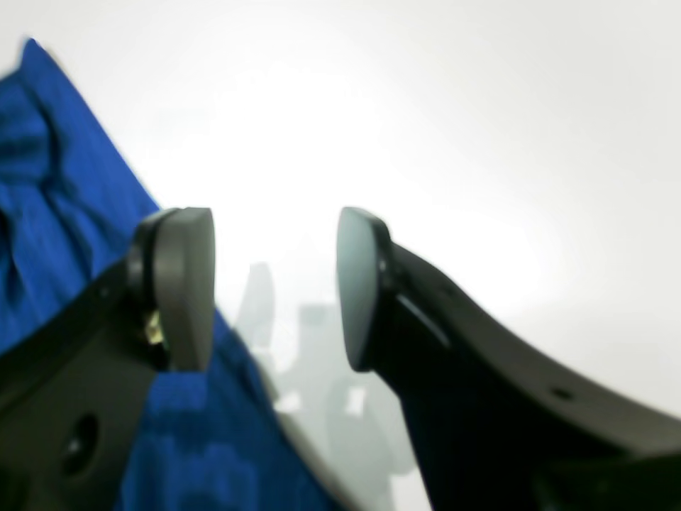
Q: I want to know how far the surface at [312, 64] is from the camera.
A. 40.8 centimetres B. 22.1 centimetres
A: B
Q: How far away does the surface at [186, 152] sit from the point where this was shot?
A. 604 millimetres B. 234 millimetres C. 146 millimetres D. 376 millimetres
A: B
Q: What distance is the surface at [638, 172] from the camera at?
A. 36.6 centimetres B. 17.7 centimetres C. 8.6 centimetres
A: B
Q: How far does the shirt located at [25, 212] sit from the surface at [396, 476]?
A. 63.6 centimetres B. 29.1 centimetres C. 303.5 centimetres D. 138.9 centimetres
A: B
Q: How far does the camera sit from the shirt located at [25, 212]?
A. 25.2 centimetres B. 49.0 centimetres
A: A
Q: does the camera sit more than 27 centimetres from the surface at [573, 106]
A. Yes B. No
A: B
